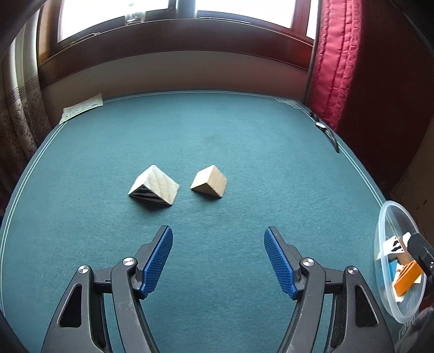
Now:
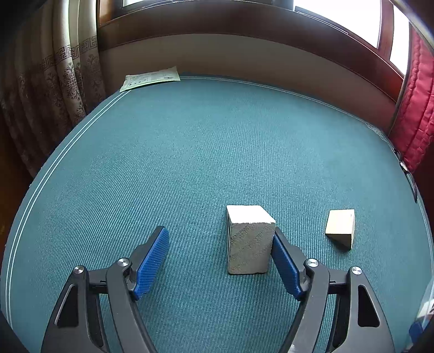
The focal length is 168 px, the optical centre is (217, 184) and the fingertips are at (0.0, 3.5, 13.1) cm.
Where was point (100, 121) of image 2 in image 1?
[49, 151]
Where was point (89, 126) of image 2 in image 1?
[40, 156]
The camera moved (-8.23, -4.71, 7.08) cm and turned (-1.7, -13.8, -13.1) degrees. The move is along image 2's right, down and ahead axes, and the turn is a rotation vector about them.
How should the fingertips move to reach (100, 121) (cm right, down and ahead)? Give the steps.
Match in image 1: (49, 151)
Lens distortion: too large to triangulate
Depth ≈ 21.7 cm
Right of the camera ≈ -19.6 cm
Down from the camera ≈ -10.6 cm
From the fingertips = (right, down, depth) - fingertips = (-19.6, -10.6, 21.7) - (0.0, 3.5, 13.1) = (-19.6, -14.1, 8.6) cm
Would closing now pinch that exact spot? no
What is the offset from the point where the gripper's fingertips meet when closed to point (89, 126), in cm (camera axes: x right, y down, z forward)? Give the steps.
Match in image 1: (40, 156)
Lens distortion: too large to triangulate
Depth ≈ 20.9 cm
Right of the camera ≈ -21.6 cm
Down from the camera ≈ -9.7 cm
From the fingertips = (right, down, depth) - fingertips = (-21.6, -9.7, 20.9) - (0.0, 3.5, 13.1) = (-21.6, -13.2, 7.8) cm
Would closing now pinch that exact spot? no
